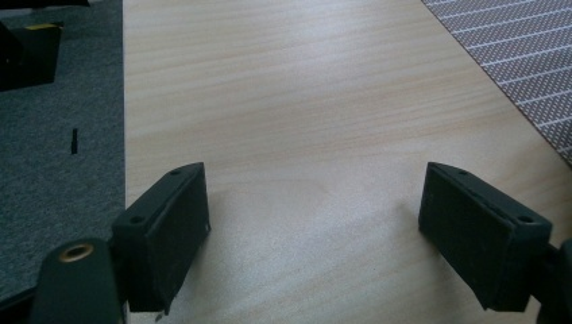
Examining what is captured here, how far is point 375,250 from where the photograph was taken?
0.099 m

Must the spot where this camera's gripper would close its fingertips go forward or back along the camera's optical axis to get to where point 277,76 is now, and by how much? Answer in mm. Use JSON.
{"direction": "forward", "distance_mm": 25}

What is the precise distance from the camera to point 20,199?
0.835 m

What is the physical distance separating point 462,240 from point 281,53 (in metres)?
0.116

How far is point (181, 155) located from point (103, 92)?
1.120 meters

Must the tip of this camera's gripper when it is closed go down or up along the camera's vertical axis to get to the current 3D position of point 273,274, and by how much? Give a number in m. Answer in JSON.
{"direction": "down", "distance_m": 0.029}

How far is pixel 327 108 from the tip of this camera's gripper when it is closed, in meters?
0.036

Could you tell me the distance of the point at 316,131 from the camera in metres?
0.123

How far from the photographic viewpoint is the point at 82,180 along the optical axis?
0.859m

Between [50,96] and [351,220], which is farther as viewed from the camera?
[50,96]

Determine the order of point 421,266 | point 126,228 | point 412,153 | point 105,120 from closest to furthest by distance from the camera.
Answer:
point 126,228
point 421,266
point 412,153
point 105,120

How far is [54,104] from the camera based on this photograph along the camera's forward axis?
39.55 inches

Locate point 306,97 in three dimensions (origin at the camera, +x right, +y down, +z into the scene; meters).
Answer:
(0.009, -0.029, 0.132)

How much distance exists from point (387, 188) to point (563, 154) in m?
0.075

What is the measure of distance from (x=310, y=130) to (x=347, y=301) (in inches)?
2.59

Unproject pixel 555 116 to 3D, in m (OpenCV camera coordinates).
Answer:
(0.117, -0.020, 0.127)

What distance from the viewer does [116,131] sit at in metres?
0.941

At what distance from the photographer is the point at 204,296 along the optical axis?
0.301 feet

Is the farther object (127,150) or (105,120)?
(105,120)

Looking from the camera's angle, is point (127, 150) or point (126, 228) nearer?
point (126, 228)

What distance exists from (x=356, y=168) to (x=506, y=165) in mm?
60

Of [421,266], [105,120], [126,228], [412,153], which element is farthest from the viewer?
[105,120]

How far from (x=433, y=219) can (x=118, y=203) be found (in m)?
0.905

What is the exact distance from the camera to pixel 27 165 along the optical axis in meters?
0.889

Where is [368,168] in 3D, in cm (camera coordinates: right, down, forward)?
(3.2, 0.2, 11.4)

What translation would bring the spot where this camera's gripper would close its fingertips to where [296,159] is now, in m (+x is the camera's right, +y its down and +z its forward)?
(-0.006, -0.008, 0.003)

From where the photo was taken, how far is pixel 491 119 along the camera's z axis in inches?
4.98
